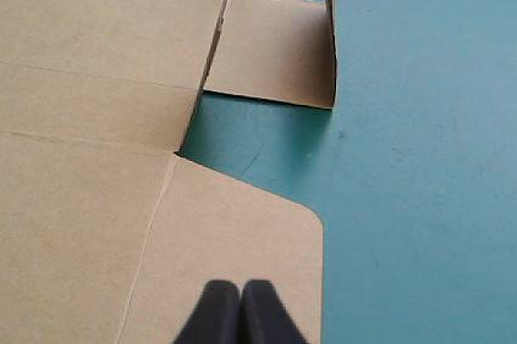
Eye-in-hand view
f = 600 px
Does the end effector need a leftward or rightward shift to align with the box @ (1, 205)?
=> left
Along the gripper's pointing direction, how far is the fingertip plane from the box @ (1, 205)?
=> 22.4 centimeters
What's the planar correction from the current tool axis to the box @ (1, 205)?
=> 13.8 centimeters left, 7.7 centimeters down
